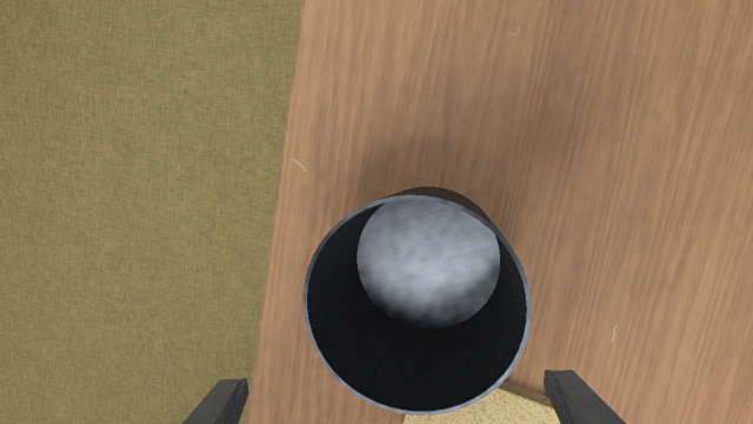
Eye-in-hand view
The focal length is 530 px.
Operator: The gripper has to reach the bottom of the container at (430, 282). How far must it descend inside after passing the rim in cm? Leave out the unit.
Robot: 8.0
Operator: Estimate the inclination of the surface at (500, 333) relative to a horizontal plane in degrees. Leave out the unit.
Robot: 86
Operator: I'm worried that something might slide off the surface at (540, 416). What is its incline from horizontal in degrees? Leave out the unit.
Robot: 0
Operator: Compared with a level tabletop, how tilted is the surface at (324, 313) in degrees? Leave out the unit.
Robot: 87
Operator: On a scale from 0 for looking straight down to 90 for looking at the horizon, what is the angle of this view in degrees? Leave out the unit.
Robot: 13
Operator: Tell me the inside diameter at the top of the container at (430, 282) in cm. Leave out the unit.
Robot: 8.8
